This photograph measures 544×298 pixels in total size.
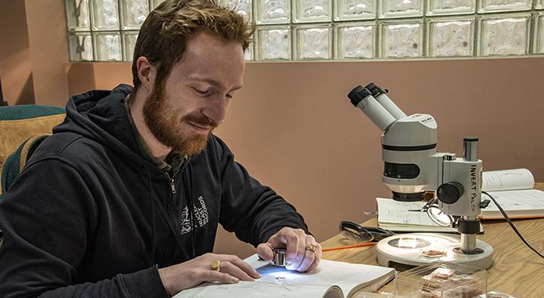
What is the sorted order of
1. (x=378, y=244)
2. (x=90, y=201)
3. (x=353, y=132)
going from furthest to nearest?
1. (x=353, y=132)
2. (x=378, y=244)
3. (x=90, y=201)

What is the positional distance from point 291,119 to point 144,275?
4.81 feet

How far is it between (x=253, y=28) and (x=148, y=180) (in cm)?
45

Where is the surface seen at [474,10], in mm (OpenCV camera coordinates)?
(760, -519, 2043)

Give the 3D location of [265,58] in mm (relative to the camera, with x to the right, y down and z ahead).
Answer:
(-29, -409, 2459)

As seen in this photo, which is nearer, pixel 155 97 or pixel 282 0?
pixel 155 97

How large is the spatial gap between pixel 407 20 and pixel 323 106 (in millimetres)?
494

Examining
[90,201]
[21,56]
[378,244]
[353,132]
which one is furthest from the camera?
[21,56]

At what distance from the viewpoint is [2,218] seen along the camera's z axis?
3.38 feet

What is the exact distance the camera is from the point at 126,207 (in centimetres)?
120

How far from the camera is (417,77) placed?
2141 mm

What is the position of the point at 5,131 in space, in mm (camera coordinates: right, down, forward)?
(-1147, -75, 2342)

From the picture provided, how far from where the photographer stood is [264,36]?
2.44 metres

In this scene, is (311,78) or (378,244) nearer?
(378,244)

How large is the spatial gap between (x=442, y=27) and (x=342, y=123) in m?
0.55

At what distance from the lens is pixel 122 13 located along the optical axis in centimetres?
271

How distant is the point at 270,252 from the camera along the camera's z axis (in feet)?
3.97

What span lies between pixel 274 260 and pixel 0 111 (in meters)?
1.73

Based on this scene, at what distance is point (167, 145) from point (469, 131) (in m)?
1.29

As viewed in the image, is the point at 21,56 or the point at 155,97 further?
the point at 21,56

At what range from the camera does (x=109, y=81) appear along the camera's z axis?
9.24ft

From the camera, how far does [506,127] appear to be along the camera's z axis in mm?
2025

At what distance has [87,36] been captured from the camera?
286cm
